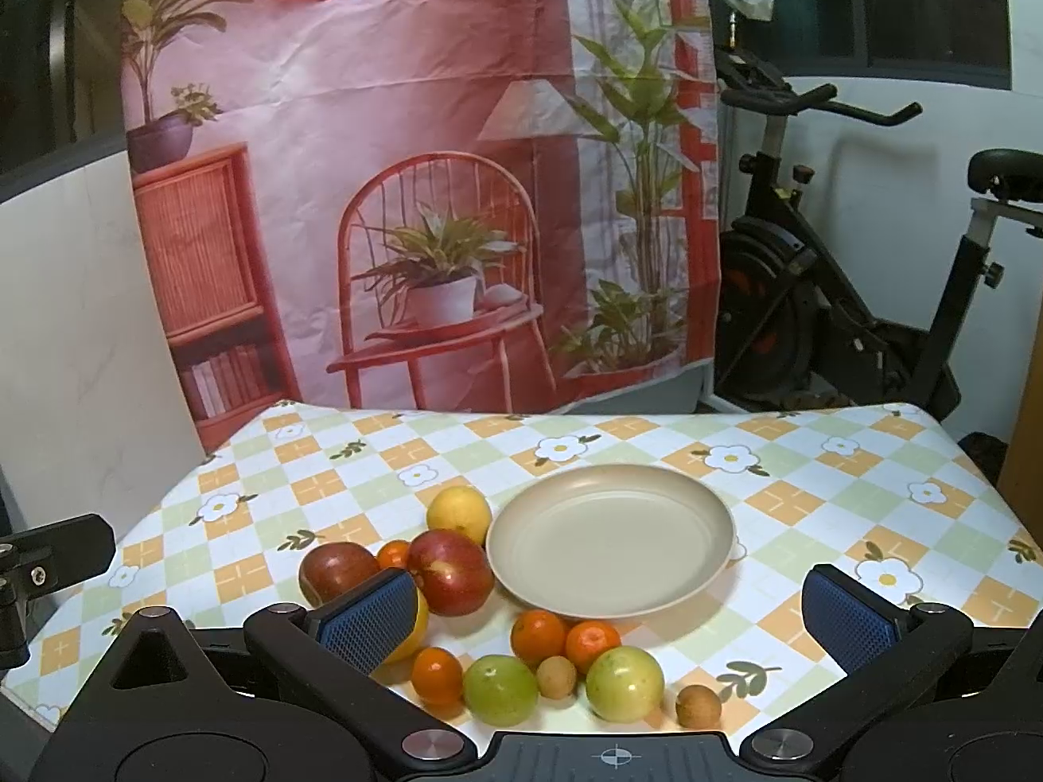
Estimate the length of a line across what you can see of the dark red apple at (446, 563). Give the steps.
Real size ≈ 6.7 cm
Opposite edges: (428, 530), (474, 611)
Apparent size = √((474 - 428)² + (611 - 530)²) = 93 px
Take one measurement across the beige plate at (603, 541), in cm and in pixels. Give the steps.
Real size ≈ 19.5 cm
Opposite edges: (487, 541), (733, 541)
Apparent size = 733 - 487 = 246 px
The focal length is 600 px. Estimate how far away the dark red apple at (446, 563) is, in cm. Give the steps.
Depth = focal length · real size / apparent size = 600 · 6.7 / 93 = 43.2 cm
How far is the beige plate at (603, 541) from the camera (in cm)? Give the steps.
Depth = focal length · real size / apparent size = 600 · 19.5 / 246 = 47.6 cm
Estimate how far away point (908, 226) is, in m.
1.342
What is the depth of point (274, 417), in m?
0.752
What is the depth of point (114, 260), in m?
0.879
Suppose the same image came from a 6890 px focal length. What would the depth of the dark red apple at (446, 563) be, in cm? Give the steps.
Depth = focal length · real size / apparent size = 6890 · 6.7 / 93 = 496.4 cm
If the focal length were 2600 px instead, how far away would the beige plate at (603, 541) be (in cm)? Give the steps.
Depth = focal length · real size / apparent size = 2600 · 19.5 / 246 = 206.1 cm
